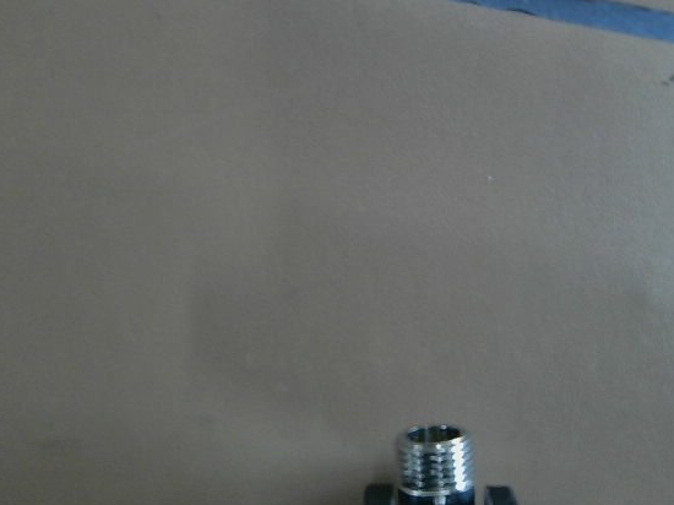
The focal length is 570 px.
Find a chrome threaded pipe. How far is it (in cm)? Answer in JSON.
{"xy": [433, 451], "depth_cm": 15.2}
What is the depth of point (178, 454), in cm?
18.1
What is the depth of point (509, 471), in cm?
18.2
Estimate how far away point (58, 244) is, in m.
0.184
